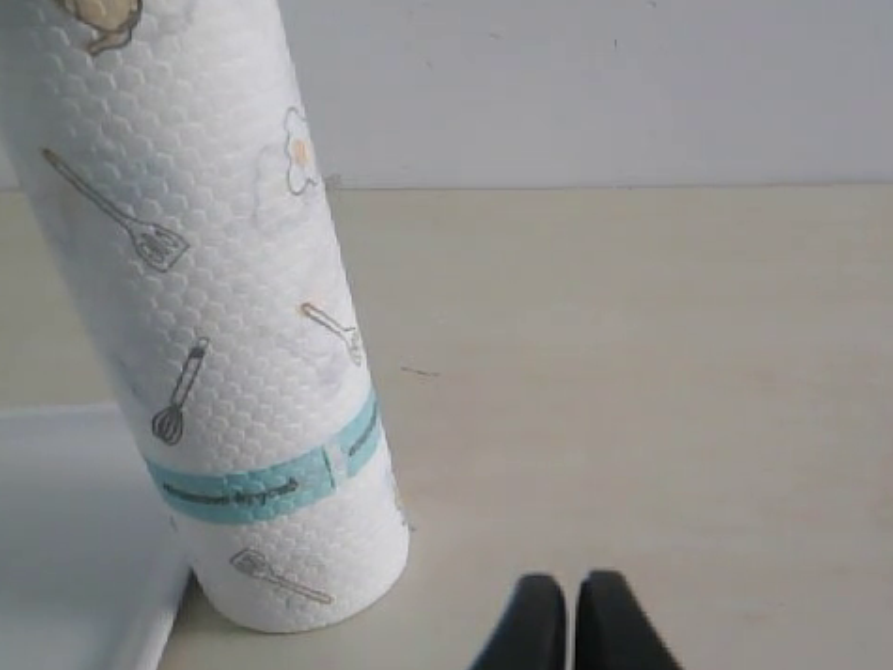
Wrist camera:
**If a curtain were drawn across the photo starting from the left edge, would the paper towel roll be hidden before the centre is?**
yes

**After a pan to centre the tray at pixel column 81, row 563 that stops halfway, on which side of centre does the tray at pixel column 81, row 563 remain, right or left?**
left

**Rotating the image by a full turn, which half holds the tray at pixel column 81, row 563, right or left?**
left

